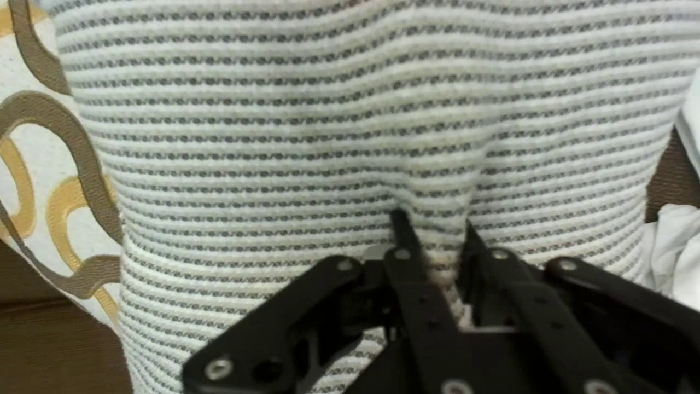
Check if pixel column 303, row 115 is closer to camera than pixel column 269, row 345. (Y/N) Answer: N.
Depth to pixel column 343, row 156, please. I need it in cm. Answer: 14.5
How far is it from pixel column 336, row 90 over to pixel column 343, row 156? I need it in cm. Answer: 2.4
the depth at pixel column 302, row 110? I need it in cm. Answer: 13.7
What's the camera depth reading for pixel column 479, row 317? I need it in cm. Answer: 12.8
